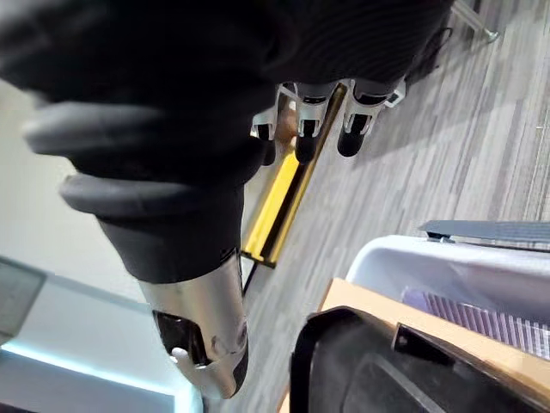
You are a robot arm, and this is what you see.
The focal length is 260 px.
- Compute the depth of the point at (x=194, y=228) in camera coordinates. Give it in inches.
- Approx. 2.6 inches
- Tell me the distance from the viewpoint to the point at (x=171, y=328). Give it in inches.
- Approx. 3.4 inches
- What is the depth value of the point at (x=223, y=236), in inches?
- Approx. 2.8 inches
